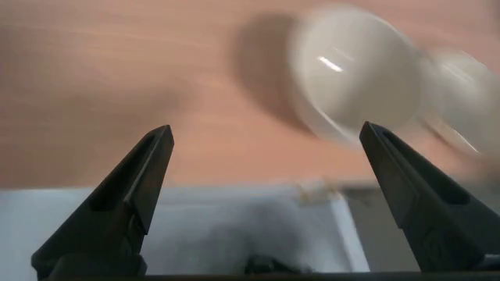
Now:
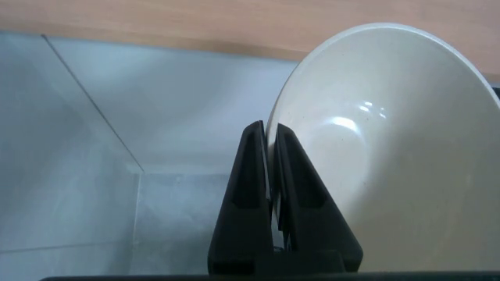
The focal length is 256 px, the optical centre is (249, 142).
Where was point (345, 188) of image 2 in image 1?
out of view
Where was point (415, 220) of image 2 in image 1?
out of view
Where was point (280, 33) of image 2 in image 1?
[270, 169]
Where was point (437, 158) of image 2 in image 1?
out of view
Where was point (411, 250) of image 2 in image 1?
out of view
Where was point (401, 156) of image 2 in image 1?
out of view
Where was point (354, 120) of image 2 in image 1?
out of view
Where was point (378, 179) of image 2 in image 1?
out of view
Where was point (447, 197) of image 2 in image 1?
out of view
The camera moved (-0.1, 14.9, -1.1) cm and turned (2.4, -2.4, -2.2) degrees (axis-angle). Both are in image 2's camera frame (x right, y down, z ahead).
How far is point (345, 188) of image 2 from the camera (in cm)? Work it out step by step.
In image 1: out of view, so can't triangulate
Depth by eye ~ 17.8 cm
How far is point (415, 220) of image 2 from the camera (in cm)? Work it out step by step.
In image 1: out of view, so can't triangulate
Depth by eye ~ 16.6 cm
